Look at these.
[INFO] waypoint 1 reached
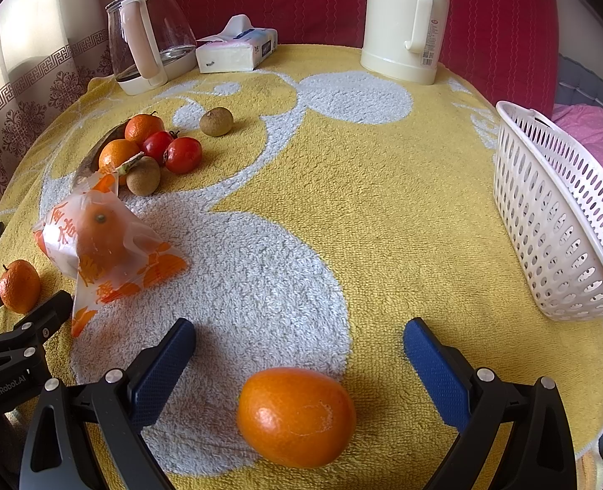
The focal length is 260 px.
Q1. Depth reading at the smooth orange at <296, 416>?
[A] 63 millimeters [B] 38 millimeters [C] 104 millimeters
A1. A

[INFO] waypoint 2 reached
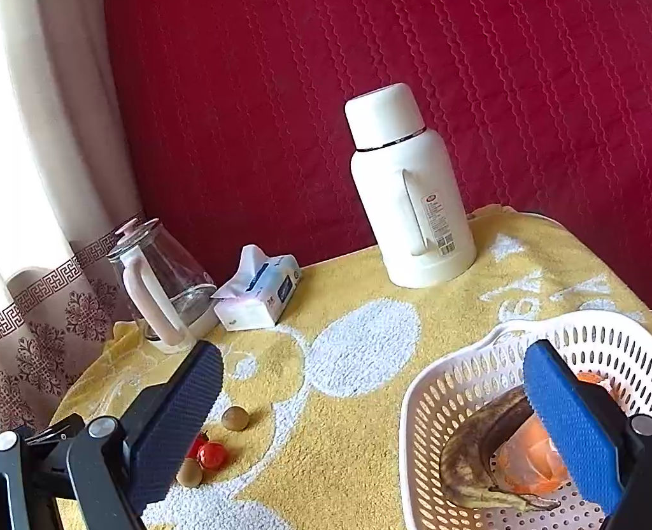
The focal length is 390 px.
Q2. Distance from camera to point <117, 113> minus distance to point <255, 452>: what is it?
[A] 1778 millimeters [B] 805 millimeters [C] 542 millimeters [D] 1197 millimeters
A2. B

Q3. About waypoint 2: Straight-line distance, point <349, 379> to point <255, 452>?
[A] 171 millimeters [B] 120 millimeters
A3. B

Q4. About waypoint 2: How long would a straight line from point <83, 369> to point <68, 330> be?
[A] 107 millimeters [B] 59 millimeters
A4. A

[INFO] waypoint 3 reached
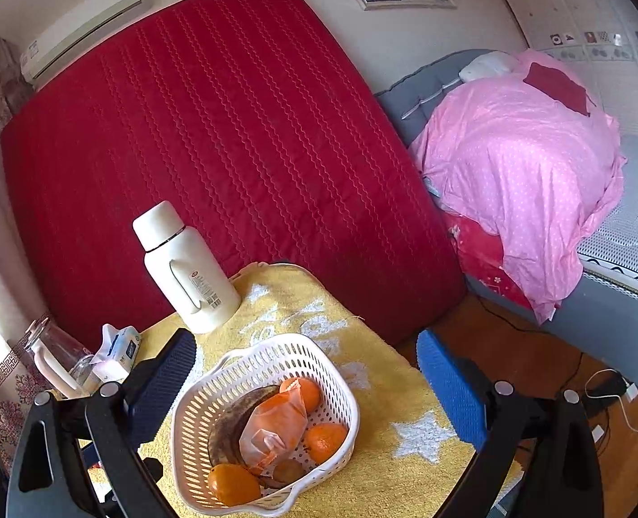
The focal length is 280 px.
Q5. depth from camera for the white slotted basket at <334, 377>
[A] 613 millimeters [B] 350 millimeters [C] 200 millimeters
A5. C

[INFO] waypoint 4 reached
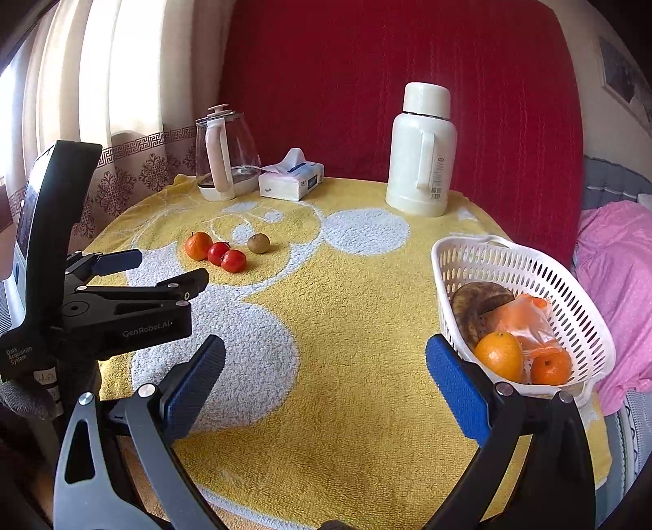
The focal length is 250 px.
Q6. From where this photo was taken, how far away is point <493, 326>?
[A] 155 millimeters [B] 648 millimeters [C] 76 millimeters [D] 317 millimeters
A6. A

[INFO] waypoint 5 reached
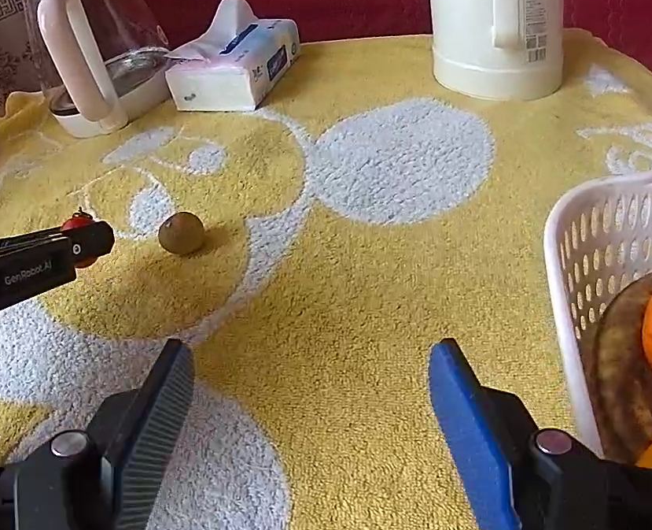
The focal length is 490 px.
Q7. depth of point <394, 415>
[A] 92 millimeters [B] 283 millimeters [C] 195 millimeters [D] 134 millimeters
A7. C

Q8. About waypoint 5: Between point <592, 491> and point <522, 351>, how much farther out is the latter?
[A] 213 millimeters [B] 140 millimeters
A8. B

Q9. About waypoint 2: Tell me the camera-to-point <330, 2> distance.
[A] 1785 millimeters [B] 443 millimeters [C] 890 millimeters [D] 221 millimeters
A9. C

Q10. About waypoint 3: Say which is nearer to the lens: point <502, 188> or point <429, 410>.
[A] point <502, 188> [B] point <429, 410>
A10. B

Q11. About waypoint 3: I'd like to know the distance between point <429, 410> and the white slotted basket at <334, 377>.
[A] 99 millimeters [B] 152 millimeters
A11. A

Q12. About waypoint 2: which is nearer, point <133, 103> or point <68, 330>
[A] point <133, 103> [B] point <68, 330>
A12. B

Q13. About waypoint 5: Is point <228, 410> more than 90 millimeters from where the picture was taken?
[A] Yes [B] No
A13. A

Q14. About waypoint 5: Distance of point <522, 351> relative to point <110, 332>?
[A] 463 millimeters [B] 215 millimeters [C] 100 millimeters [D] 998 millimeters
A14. B

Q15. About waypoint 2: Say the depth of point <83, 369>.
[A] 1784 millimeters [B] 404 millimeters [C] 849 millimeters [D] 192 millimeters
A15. C

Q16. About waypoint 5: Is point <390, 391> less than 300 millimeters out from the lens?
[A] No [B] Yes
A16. B

